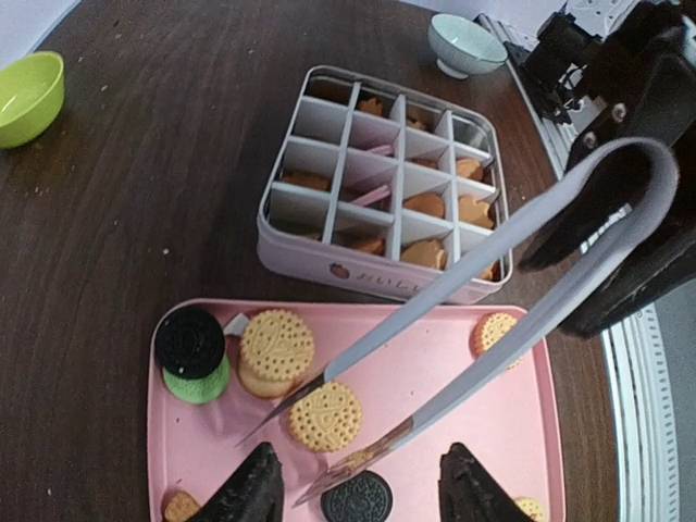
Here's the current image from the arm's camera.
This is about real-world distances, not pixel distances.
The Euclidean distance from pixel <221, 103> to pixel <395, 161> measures 188 millimeters.
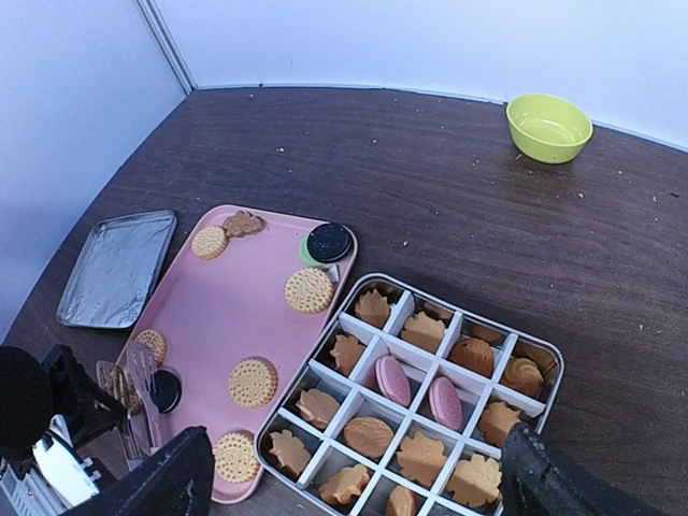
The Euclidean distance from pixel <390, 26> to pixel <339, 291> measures 417 millimeters.
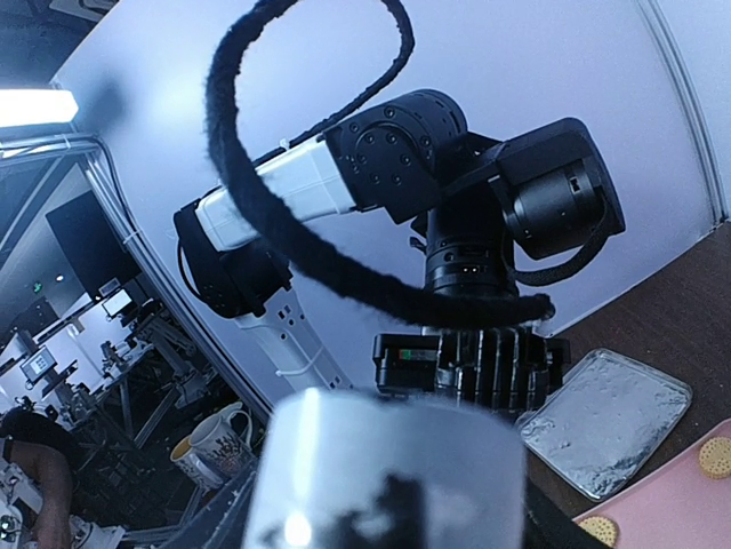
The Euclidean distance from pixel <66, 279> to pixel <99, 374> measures 1229 millimeters.
